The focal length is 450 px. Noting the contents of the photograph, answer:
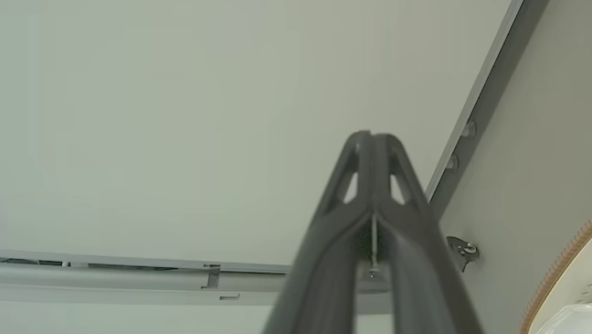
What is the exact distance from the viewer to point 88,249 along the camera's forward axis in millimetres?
1014

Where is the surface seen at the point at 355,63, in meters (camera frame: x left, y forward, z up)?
(-0.104, 0.762, 0.181)

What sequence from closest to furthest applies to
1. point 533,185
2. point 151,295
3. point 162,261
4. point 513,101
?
point 533,185 → point 513,101 → point 151,295 → point 162,261

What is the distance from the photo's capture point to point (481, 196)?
0.885 metres

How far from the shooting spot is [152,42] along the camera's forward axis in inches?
28.80

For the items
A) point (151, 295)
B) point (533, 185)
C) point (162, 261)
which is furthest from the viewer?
point (162, 261)

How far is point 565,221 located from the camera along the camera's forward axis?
2.090 feet

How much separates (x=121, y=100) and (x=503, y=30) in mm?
666

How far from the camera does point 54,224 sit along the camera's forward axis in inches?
37.94

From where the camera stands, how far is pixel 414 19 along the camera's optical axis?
27.99 inches

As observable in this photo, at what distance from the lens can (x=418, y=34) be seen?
28.65 inches

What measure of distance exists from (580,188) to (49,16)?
82.6 centimetres

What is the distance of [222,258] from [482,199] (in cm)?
58.9

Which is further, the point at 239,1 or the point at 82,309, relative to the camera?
the point at 82,309

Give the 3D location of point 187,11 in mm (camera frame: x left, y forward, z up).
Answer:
(165, 703, 241)

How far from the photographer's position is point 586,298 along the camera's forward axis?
464 millimetres

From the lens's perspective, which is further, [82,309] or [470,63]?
[82,309]

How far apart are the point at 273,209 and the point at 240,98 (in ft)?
0.892

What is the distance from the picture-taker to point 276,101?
80.8cm

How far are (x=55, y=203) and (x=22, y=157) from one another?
0.380ft

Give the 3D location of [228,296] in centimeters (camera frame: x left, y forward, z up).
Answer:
(13.3, 94.6, -25.9)

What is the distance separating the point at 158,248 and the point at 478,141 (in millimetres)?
730
